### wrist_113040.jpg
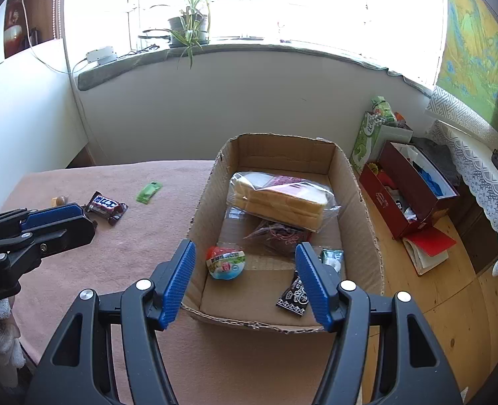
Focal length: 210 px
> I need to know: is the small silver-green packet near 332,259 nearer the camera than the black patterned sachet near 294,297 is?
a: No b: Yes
a
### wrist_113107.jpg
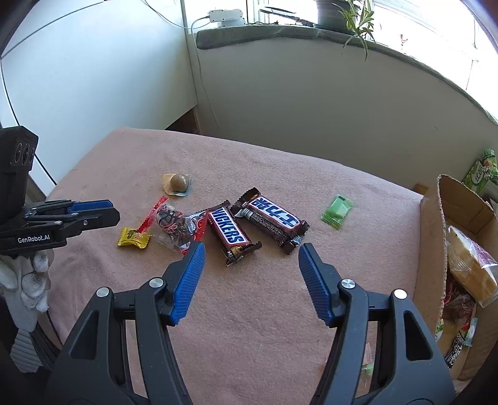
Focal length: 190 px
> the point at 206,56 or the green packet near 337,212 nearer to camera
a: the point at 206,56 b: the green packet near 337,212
b
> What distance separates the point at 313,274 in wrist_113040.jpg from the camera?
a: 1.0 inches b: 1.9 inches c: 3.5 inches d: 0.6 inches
c
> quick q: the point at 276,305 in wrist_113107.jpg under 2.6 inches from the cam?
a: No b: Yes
a
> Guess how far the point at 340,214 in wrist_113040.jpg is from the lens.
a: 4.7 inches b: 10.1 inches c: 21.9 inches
b
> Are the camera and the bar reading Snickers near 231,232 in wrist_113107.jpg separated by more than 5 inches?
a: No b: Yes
b
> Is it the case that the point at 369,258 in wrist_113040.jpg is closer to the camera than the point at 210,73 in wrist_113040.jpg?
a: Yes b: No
a
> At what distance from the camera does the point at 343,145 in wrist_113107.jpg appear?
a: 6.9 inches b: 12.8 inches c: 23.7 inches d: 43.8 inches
c
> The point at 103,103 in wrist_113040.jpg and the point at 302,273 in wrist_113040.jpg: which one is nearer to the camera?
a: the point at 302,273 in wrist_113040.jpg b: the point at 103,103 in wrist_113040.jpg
a
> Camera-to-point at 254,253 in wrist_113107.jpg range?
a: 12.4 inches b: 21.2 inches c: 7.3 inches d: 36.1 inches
c
